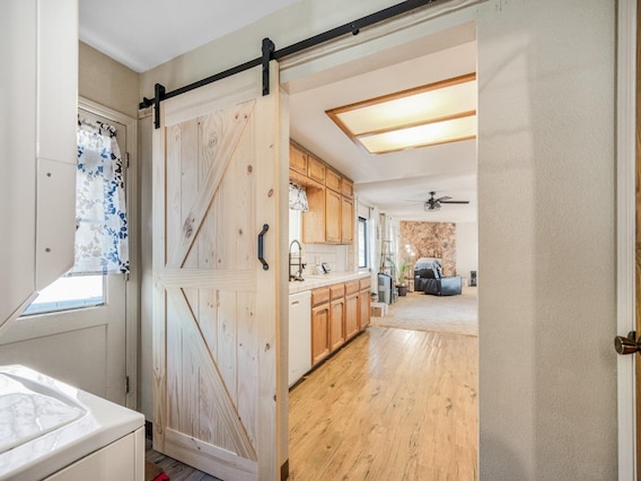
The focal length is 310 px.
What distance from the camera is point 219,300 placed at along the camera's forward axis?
1669mm

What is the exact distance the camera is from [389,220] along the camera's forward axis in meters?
9.04

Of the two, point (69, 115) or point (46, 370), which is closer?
point (69, 115)

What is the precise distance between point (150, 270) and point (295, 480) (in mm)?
1531

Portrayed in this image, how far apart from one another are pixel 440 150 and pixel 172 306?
3.18 meters

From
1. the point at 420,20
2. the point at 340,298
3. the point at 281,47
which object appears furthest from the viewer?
the point at 340,298

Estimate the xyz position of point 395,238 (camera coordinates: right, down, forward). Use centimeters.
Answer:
(237, -5, 984)

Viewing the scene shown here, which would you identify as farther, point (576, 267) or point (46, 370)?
point (46, 370)

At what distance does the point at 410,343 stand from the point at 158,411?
3.13 meters

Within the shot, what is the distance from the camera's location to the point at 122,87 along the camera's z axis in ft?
6.54

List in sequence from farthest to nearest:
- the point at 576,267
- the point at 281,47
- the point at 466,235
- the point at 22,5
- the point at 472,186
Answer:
the point at 466,235, the point at 472,186, the point at 281,47, the point at 576,267, the point at 22,5

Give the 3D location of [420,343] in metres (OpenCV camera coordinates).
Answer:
(1.30, 1.36, 4.08)

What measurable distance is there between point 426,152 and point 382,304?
3065 millimetres

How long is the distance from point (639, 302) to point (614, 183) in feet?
1.22

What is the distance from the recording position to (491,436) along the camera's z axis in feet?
3.77

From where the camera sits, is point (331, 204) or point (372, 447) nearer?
point (372, 447)

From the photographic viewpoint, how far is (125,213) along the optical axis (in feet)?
6.43

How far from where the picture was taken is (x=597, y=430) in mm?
1022

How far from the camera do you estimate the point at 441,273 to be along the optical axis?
9.74 m

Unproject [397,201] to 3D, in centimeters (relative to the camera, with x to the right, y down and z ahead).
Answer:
(170, -86, 689)

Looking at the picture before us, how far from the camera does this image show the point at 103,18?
1.61 metres

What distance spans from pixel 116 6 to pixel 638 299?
2.48 metres

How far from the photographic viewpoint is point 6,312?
1.68ft
